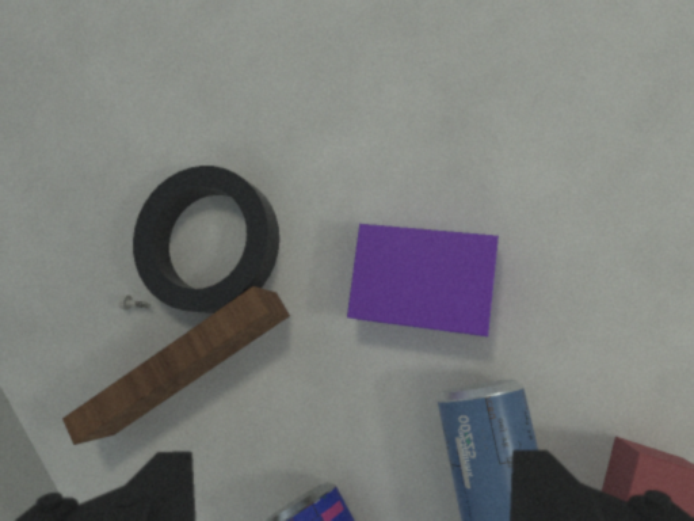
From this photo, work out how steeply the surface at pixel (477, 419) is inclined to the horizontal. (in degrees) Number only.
8

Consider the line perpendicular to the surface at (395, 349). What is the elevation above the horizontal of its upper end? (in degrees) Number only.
90

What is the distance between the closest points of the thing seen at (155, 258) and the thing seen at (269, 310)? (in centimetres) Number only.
0.7

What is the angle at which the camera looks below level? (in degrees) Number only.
74

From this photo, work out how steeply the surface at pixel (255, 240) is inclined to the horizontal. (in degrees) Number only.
0

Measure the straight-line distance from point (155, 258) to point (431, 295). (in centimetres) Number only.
20.7

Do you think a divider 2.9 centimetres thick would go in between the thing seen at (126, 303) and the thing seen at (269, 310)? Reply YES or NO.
YES.

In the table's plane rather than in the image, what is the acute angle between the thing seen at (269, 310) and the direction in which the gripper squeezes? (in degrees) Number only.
32

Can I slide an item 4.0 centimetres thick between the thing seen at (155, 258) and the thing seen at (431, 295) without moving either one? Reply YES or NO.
YES.

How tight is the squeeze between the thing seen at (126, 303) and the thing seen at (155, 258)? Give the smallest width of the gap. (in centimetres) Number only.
1.3

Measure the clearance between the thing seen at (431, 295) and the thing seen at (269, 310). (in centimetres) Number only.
4.9

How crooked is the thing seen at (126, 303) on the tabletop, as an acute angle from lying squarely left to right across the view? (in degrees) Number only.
9

